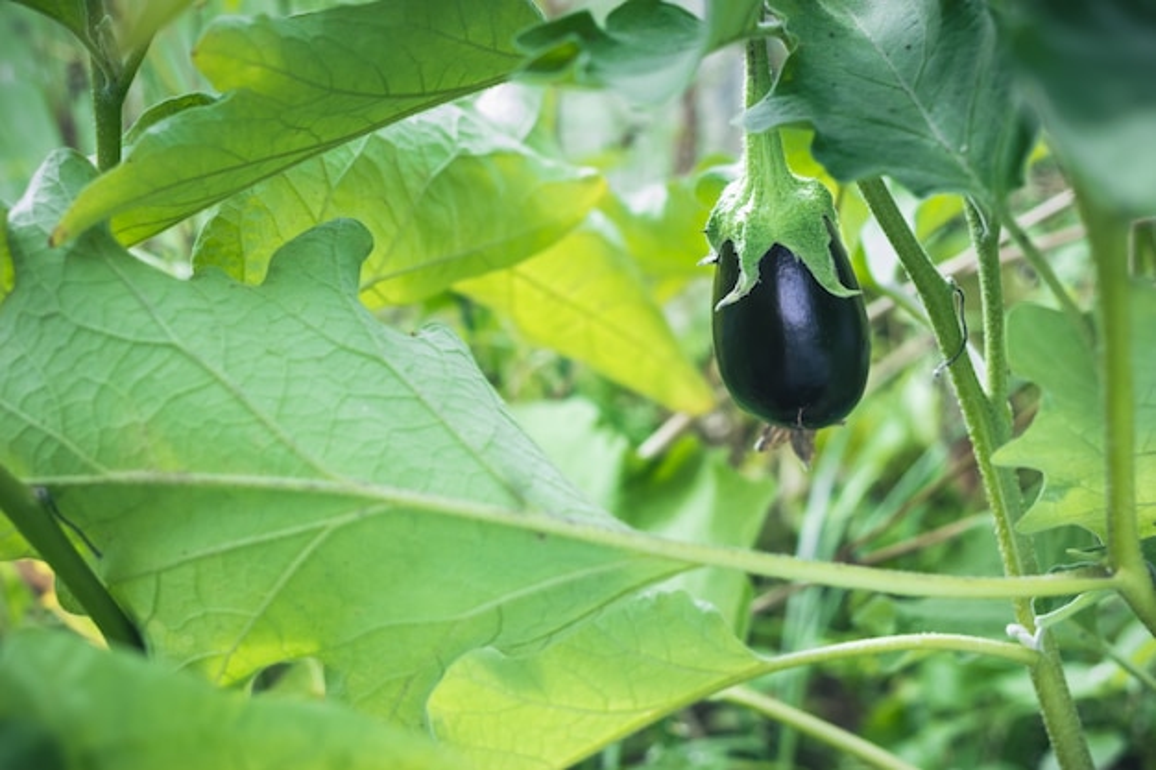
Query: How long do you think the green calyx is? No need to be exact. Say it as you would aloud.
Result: eleven centimetres
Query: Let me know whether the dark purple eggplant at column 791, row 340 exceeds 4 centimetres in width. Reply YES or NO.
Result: YES
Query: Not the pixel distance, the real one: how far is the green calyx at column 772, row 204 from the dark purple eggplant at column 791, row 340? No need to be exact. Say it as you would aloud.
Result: six centimetres
